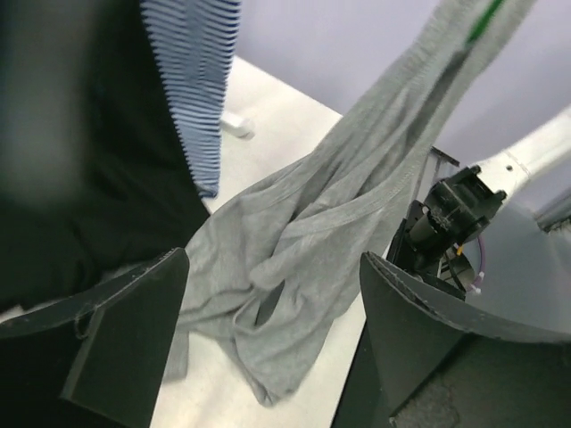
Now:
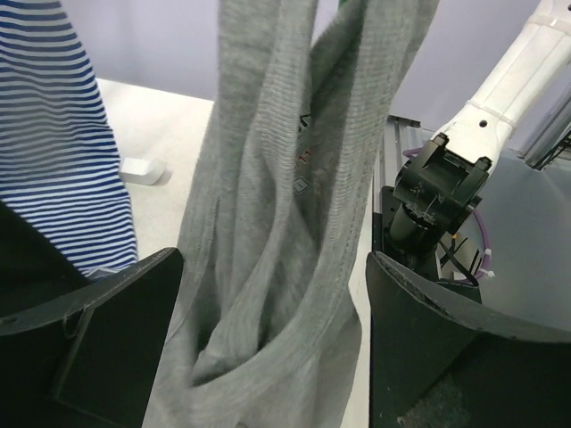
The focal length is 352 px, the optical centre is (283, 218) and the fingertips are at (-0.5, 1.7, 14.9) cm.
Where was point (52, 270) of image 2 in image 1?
[178, 164]
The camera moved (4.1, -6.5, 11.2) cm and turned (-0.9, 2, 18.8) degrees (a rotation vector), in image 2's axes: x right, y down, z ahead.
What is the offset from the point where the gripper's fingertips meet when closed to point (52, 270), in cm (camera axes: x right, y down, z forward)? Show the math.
In image 1: (178, 164)
Lens distortion: small
With the camera's turn undone = (178, 164) rotated by (0.9, -2, -18.8) degrees = (152, 197)
Parallax in x = 152 - 52 = 100 px
Pixels from centre = 152 - 283 = -131 px
Depth = (focal length × move right - pixels from centre × move ahead) / parallax = (352 × 4.1 - (-131) × 11.2) / 100 = (1443.2 - (-1467.2)) / 100 = 2910.4 / 100 = 29.1 cm
Right of the camera ≈ -19.4 cm
Down from the camera ≈ 4.4 cm
Offset = (right, down, depth) - fingertips = (-19.4, 4.4, 29.1) - (-0.5, 1.7, 14.9) = (-18.9, 2.7, 14.2) cm
Would the fingertips close on that exact spot? no
